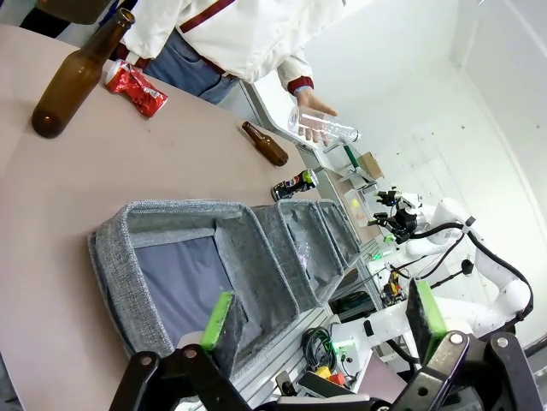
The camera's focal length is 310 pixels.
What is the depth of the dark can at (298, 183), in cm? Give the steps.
Actual span ≈ 13.1 cm
Opposite edges: (272, 194), (315, 176)
Span in pixels = √((315 − 272)² + (194 − 176)²) = 47 px
Distance = focal length × actual span / span in pixels = 310 × 13.1 / 47 = 86.4 cm
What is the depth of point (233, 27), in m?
0.656
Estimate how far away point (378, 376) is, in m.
1.071
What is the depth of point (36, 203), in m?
0.283
